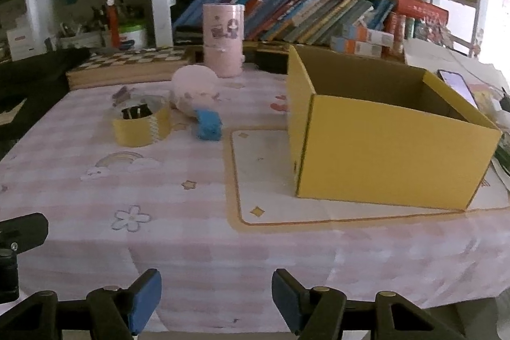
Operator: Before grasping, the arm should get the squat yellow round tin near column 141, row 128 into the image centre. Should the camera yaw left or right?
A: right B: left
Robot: B
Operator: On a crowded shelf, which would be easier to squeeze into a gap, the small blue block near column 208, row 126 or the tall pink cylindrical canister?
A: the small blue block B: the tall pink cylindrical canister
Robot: A
